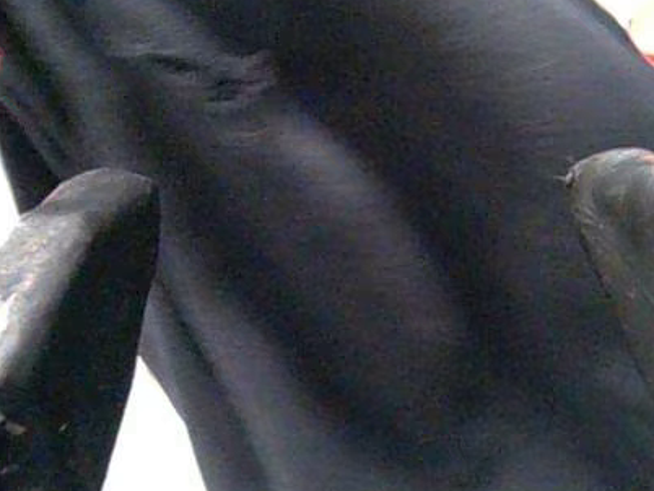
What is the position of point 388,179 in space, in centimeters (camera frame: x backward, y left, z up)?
(-11.9, -1.1, 1.2)

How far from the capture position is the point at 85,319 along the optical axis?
69 millimetres

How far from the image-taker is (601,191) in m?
0.092

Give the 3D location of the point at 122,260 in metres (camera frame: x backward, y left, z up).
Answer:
(-0.081, 0.025, -0.002)

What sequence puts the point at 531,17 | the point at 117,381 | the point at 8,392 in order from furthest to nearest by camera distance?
1. the point at 531,17
2. the point at 117,381
3. the point at 8,392

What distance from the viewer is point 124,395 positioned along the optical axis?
0.083 m

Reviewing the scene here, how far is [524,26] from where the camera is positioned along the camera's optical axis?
0.101 metres

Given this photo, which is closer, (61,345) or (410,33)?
(61,345)

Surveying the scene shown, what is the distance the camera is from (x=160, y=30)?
0.371 feet

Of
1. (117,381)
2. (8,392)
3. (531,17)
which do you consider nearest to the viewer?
(8,392)

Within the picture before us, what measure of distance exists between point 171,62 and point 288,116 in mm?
23

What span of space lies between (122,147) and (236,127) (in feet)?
0.073

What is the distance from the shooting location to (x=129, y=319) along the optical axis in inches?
3.30

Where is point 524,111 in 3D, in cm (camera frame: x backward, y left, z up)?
(-10.5, -3.2, 2.2)

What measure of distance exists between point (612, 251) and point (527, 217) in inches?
0.85

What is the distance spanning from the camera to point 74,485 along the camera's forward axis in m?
0.069

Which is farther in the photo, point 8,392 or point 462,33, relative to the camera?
point 462,33

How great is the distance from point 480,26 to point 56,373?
0.078 metres

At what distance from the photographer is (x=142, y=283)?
0.298 feet

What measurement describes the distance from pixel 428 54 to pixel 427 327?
0.052 metres

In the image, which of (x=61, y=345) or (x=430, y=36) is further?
(x=430, y=36)

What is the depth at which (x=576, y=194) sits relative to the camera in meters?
0.097
